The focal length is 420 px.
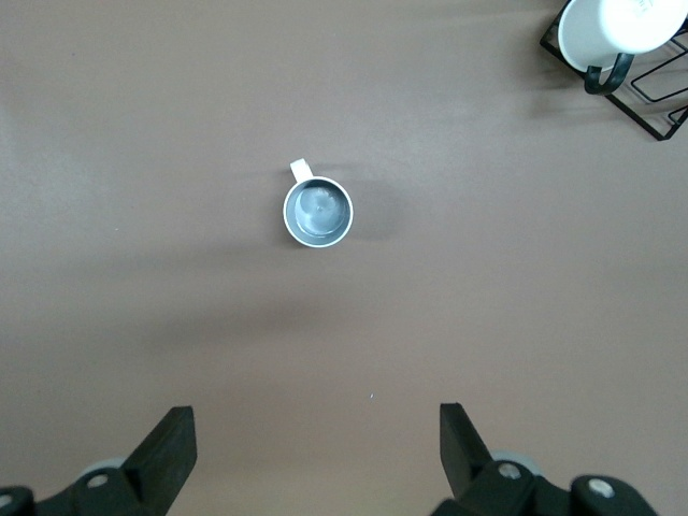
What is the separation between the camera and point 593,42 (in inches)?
17.11

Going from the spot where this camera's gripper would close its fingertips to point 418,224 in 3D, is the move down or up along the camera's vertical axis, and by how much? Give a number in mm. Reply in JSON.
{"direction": "up", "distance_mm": 110}

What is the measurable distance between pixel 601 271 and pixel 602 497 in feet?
1.97

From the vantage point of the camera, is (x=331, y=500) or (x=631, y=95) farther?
(x=331, y=500)

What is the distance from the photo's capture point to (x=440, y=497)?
0.66 m

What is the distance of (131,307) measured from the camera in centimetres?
59.5

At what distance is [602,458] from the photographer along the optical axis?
65.5 centimetres

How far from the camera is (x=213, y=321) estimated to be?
0.60 meters

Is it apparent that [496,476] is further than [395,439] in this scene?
No

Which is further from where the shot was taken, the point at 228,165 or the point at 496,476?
the point at 228,165

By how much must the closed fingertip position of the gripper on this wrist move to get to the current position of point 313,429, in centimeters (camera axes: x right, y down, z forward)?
(-4.0, 20.0, 47.1)

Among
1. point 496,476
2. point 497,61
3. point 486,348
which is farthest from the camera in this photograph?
point 486,348

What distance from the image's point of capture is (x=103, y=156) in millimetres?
559

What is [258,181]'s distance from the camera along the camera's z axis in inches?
22.43

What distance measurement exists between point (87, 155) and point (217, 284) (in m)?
0.24

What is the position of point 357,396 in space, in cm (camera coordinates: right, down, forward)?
(1.6, 20.6, 62.7)

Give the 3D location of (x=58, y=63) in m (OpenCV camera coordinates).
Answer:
(-0.376, -0.255, 0.537)

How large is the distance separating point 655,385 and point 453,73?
1.839 feet

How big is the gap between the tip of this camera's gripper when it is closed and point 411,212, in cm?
44.8

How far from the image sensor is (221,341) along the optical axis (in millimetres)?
607

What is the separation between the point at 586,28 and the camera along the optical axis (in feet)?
1.43

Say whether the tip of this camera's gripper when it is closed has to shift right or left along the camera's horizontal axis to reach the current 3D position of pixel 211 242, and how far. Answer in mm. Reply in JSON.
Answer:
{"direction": "left", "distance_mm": 179}

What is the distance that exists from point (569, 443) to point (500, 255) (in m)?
0.33

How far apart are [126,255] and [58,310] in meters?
0.13

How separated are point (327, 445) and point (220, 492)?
0.614 feet

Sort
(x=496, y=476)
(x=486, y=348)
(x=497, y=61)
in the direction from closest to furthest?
(x=496, y=476)
(x=497, y=61)
(x=486, y=348)

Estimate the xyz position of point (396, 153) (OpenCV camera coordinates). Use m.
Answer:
(0.067, -0.145, 0.567)
